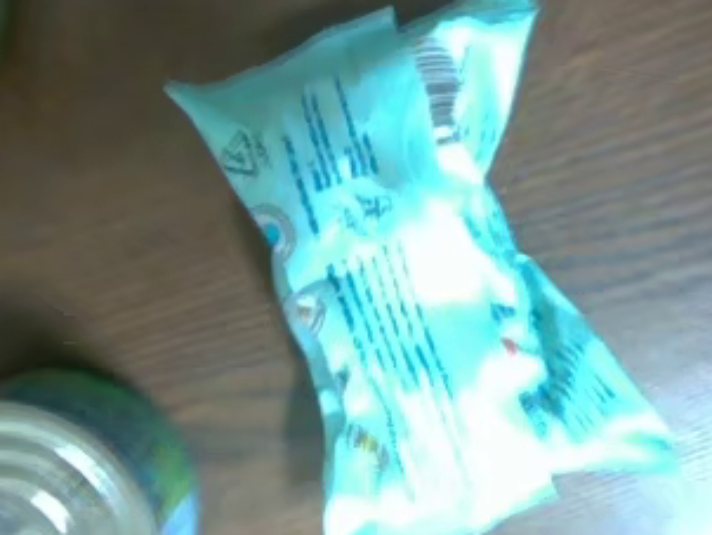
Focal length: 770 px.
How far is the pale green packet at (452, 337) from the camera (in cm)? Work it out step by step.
Physical span ≈ 11.9 cm
Endpoints: (344, 23), (514, 513)
Span in the image = √((514 - 344)² + (513 - 23)²) = 519 px
Depth = focal length × physical span / span in the image = 770 × 11.9 / 519 = 17.7 cm
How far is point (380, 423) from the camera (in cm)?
16.8
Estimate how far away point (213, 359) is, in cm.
19.9
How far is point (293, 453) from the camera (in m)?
0.20
